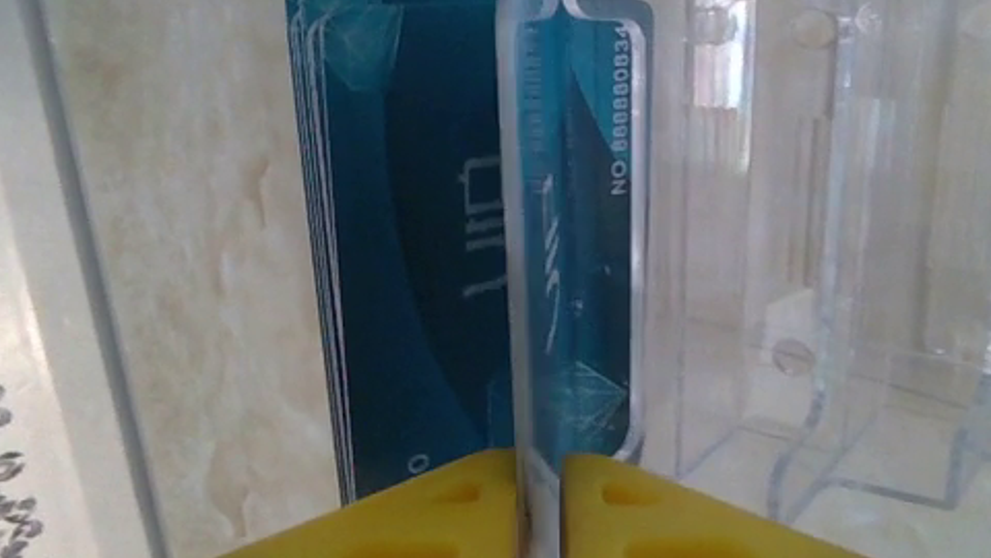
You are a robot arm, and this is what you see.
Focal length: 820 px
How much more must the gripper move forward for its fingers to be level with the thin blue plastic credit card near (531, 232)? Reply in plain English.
The forward offset of the thin blue plastic credit card near (531, 232) from the gripper's fingertips along the tool axis is 1.1 inches.
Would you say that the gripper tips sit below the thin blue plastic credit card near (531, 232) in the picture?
Yes.
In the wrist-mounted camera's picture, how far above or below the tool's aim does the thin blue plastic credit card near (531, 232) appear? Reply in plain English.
The up/down offset of the thin blue plastic credit card near (531, 232) from the tool axis, in the end effector's frame, is 0.7 inches up.
